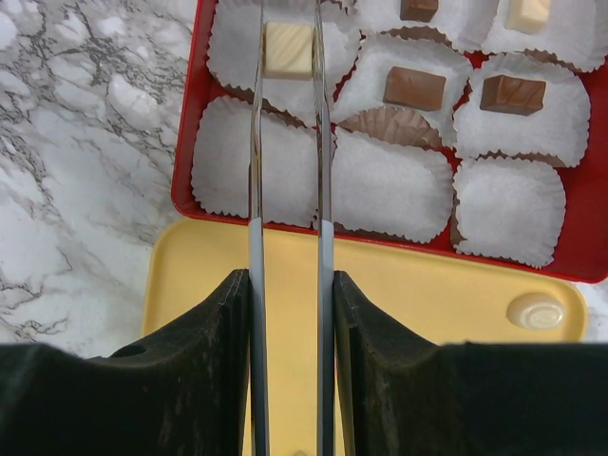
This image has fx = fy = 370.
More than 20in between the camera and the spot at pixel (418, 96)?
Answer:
No
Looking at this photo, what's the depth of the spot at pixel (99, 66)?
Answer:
9.2in
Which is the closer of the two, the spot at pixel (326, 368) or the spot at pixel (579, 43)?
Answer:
The spot at pixel (326, 368)
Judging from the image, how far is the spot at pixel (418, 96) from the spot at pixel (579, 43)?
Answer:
4.4in
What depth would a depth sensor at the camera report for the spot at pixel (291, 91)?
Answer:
9.2in
